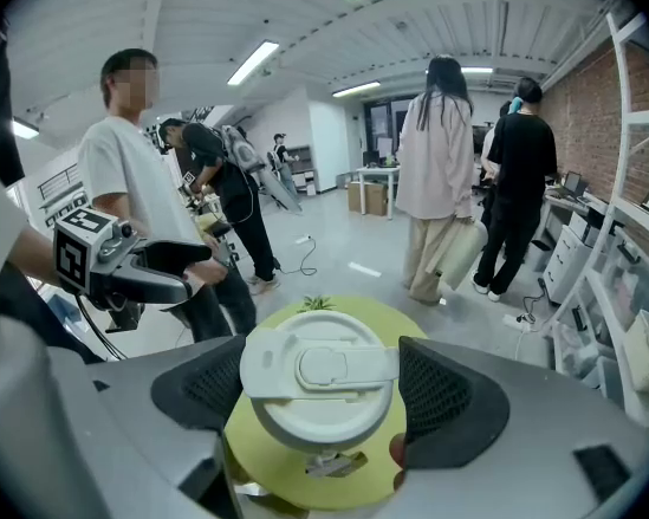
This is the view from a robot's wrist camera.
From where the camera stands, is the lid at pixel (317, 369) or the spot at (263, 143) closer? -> lid at pixel (317, 369)
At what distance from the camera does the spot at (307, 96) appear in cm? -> 327
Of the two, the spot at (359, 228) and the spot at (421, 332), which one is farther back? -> spot at (359, 228)
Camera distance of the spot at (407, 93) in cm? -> 347
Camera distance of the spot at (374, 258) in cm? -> 188
